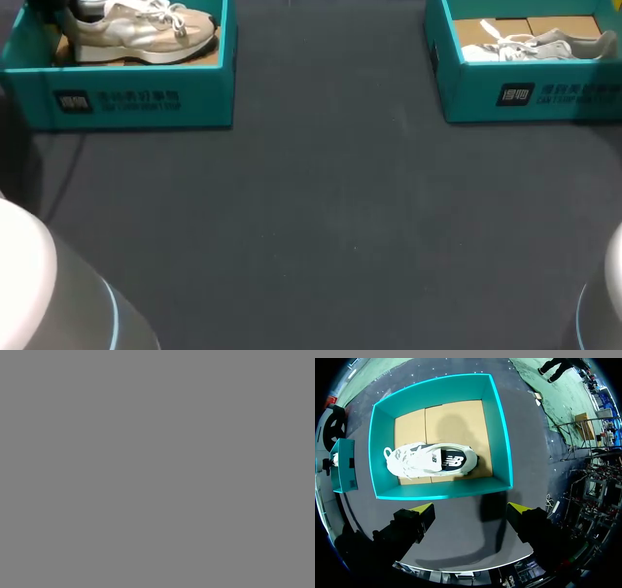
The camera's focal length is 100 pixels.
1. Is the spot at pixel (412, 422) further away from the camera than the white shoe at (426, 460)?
yes
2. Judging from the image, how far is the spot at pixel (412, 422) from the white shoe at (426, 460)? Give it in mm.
approximately 196 millimeters
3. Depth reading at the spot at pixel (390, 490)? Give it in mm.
approximately 256 millimeters
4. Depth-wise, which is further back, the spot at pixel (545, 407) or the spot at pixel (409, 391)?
the spot at pixel (545, 407)
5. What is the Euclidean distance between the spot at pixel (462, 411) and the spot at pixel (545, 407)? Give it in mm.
approximately 1676 millimeters
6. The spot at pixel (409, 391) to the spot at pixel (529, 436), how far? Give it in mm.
approximately 448 millimeters
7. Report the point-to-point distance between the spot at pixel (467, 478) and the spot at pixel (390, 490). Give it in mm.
approximately 268 millimeters
